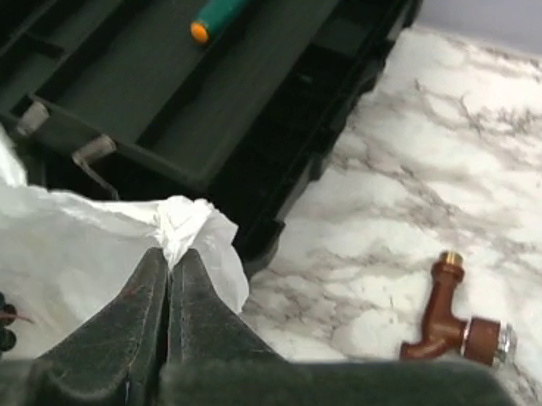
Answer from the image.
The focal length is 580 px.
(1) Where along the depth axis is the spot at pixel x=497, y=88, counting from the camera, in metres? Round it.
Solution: about 0.65 m
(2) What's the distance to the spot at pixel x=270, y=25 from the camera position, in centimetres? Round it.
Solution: about 48 cm
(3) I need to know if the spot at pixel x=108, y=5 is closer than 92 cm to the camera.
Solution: yes
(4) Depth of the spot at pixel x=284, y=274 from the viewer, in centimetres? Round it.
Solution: about 55 cm
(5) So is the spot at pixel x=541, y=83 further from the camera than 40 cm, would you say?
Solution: yes
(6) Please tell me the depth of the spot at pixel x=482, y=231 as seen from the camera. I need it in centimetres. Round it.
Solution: about 56 cm
